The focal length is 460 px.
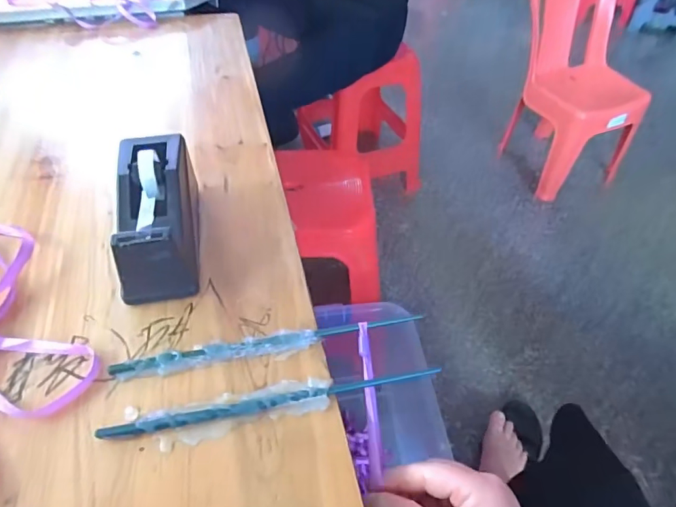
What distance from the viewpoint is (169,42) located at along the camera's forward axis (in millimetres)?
735

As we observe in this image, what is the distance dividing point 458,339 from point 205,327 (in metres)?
0.912

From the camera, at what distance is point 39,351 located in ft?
1.121

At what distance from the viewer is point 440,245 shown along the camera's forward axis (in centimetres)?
142.7

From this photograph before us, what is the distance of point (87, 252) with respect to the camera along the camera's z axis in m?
0.416

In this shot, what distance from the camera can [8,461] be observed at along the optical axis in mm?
290

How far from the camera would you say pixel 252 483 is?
0.938 ft

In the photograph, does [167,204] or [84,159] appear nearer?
[167,204]

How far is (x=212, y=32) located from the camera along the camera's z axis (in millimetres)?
766

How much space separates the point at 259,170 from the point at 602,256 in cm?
124.6

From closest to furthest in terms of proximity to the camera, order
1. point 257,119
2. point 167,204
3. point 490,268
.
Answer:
1. point 167,204
2. point 257,119
3. point 490,268

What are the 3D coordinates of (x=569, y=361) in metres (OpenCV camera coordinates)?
(0.590, 0.276, 1.163)

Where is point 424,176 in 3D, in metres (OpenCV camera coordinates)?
(0.316, -0.280, 1.662)

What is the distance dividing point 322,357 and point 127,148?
257 mm

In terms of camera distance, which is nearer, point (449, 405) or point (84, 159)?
point (84, 159)

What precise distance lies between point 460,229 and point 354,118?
49.7 centimetres

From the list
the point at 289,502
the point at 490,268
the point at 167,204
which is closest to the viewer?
the point at 289,502

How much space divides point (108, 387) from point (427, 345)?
0.943 meters

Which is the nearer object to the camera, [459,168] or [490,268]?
[490,268]

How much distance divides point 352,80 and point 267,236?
1010mm

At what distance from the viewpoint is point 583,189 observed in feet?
5.159

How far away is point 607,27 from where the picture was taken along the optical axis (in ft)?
4.788

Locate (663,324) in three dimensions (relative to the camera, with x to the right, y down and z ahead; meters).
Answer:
(0.884, 0.192, 1.235)
